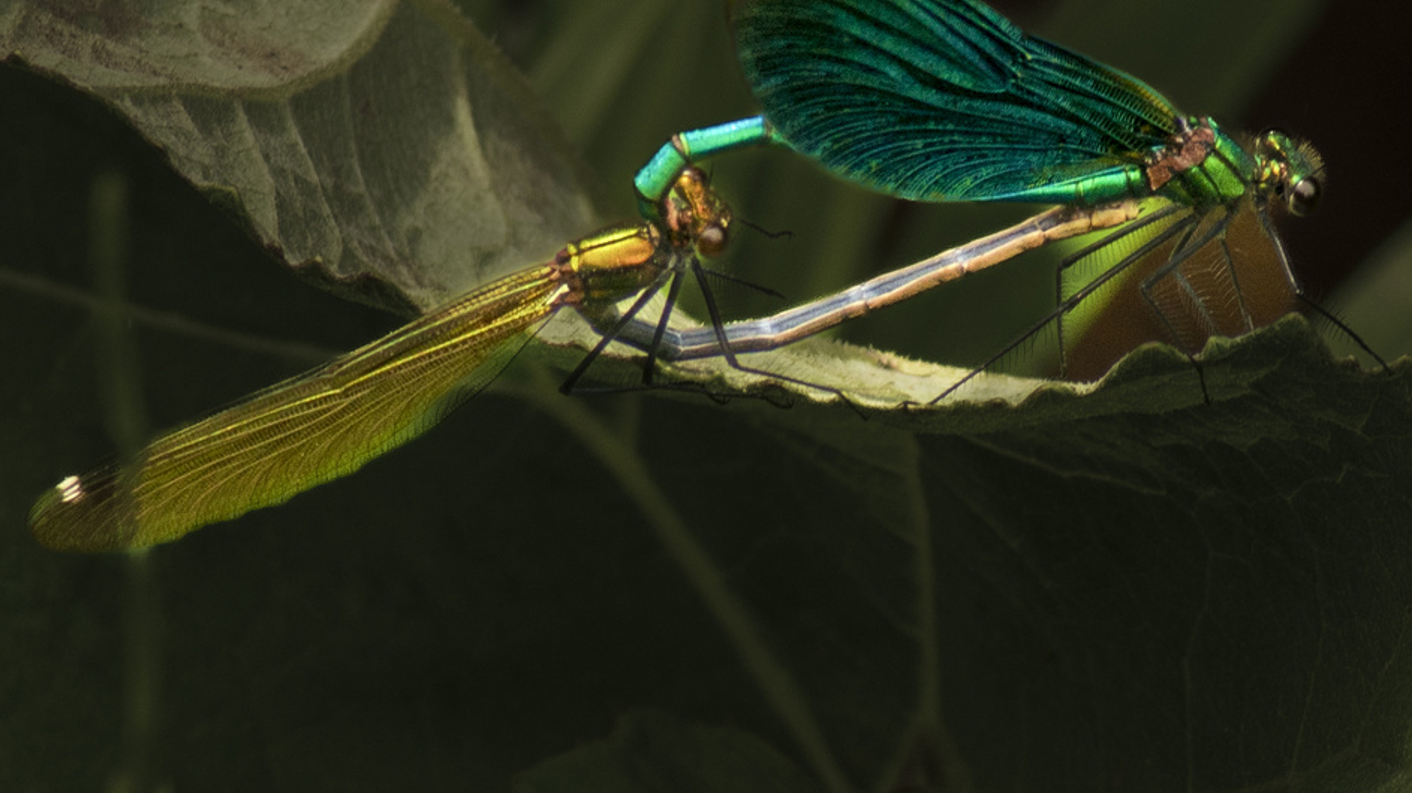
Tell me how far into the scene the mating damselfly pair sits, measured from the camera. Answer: 15 cm.
